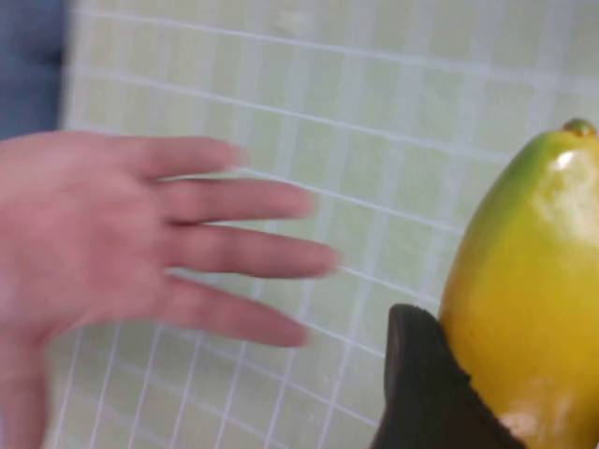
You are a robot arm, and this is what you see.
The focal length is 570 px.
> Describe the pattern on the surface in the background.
It has a grid of pale lines forming squares on a light greenish background.
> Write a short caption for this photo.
Open hand near a yellow fruit
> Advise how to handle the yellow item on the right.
Grip it gently to avoid bruising or denting.
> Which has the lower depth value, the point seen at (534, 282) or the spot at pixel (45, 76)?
The point seen at (534, 282).
